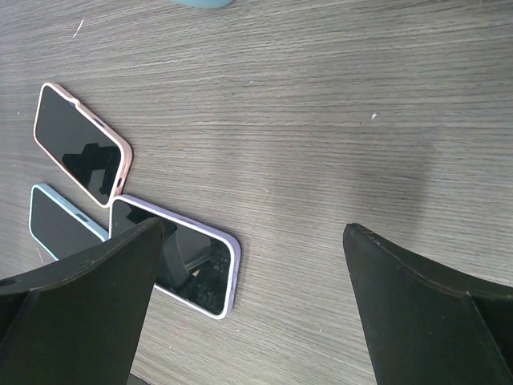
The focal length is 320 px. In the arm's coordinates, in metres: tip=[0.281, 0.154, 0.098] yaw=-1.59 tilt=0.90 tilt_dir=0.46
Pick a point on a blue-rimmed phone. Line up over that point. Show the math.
Blue-rimmed phone: pixel (65, 230)
Going straight down, the gripper lands at: (313, 207)
Error right in the image: about -0.290 m
Error up in the image: about -0.050 m
Image right, in the arm's axes = (cos(yaw), sin(yaw)) = (cos(-1.59), sin(-1.59)) = (-0.019, -1.000)
Image up, in the arm's axes = (-sin(yaw), cos(yaw)) = (1.000, -0.019)
Move = error right * image right + error up * image up = -0.290 * (-0.019, -1.000) + (-0.050) * (1.000, -0.019) = (-0.044, 0.291) m
Goal = tip + move = (0.281, 0.154) + (-0.044, 0.291) = (0.237, 0.445) m
Distance to move = sqrt((-0.044)^2 + 0.291^2) = 0.294 m
Lined up before the move (within 0.02 m)? 0.294 >= 0.02, so no
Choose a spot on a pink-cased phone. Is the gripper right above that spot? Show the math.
Pink-cased phone: pixel (125, 150)
Going straight down, the gripper lands at: (313, 207)
Error right in the image: about -0.180 m
Error up in the image: about 0.041 m
Image right, in the arm's axes = (cos(yaw), sin(yaw)) = (cos(-1.59), sin(-1.59)) = (-0.019, -1.000)
Image up, in the arm's axes = (-sin(yaw), cos(yaw)) = (1.000, -0.019)
Move = error right * image right + error up * image up = -0.180 * (-0.019, -1.000) + 0.041 * (1.000, -0.019) = (0.044, 0.179) m
Goal = tip + move = (0.281, 0.154) + (0.044, 0.179) = (0.325, 0.333) m
Distance to move = sqrt(0.044^2 + 0.179^2) = 0.184 m
Lined up (within 0.02 m)? 0.184 >= 0.02, so no
